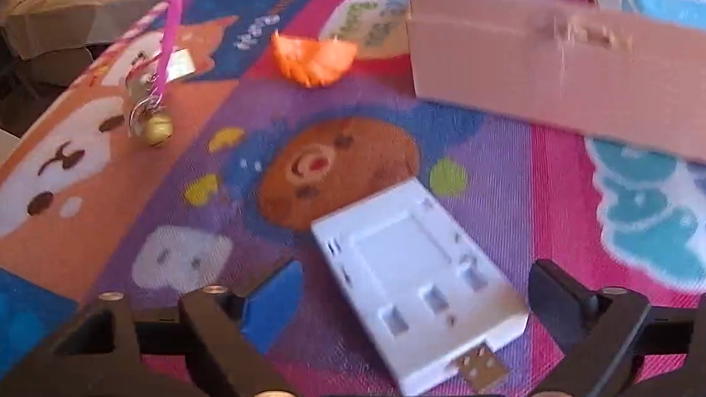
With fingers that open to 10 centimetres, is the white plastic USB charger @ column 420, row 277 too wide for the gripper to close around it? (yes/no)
No
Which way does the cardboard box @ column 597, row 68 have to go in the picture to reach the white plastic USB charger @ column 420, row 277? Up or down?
Down
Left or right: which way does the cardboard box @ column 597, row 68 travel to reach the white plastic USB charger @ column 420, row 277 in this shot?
Left
